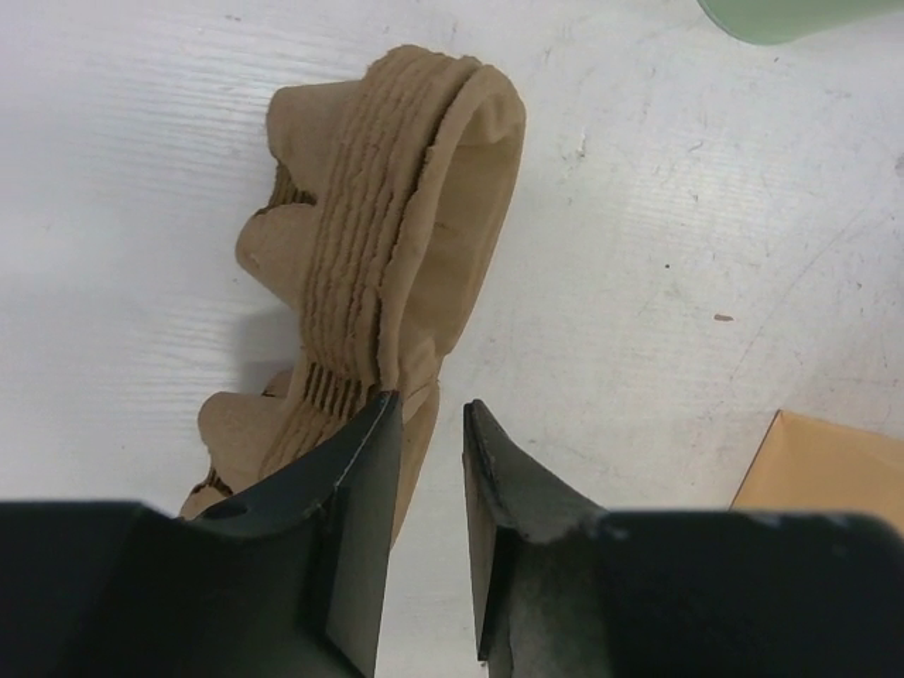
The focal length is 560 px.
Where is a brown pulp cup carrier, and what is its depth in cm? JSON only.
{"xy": [375, 236], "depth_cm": 14.7}
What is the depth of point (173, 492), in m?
0.256
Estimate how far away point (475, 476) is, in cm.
9.7
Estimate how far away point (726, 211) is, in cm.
28.1
